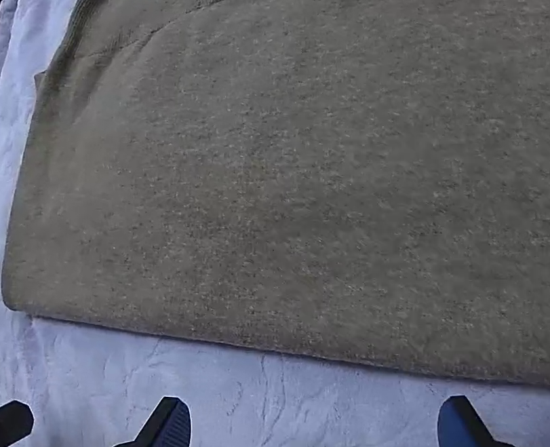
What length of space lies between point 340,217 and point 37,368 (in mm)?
287

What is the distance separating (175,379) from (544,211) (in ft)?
0.613

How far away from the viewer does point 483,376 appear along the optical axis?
0.424 feet

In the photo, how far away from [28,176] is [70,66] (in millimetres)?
106

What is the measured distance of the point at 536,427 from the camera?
116 mm

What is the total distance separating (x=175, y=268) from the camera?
0.213 meters

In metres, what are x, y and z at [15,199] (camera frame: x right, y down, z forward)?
(-0.235, -0.032, 0.329)

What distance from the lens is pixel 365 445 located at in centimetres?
14.6

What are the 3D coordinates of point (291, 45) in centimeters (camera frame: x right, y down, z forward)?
(0.7, -9.3, 20.5)

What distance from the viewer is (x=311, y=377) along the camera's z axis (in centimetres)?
16.5

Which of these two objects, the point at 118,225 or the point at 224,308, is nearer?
the point at 224,308

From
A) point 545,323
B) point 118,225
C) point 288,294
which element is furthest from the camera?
point 118,225

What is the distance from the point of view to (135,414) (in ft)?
0.710

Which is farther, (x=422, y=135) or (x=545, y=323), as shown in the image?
(x=422, y=135)

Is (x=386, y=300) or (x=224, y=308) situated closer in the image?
(x=386, y=300)

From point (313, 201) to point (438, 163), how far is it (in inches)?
2.13

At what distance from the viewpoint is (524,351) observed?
124 millimetres

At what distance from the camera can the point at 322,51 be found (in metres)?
0.193

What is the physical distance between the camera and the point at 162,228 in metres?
0.218

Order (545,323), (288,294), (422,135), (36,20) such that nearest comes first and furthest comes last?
(545,323), (422,135), (288,294), (36,20)

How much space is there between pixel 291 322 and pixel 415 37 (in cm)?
13.8

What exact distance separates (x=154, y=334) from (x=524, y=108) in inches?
8.30

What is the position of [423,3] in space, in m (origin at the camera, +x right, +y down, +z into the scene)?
(0.065, -0.106, 0.169)
